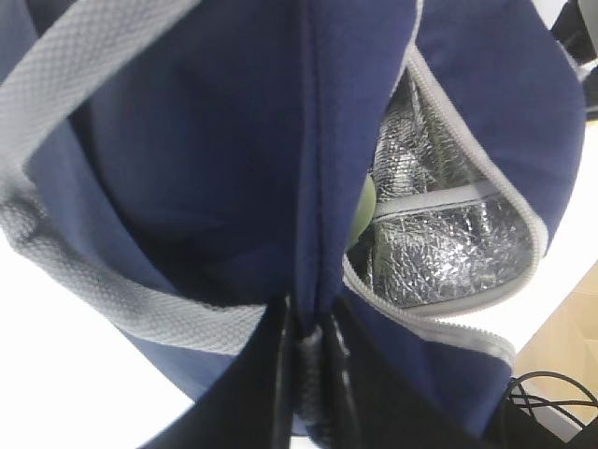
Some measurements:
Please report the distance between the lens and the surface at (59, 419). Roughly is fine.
That's 254 millimetres.
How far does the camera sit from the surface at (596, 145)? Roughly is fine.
410 millimetres.
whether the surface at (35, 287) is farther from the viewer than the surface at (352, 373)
yes
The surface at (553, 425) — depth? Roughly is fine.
About 668 millimetres.
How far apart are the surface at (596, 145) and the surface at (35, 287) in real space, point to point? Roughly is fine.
Close to 447 millimetres.
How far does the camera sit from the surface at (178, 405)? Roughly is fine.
About 276 millimetres.
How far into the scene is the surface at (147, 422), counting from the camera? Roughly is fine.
I'd say 269 millimetres.
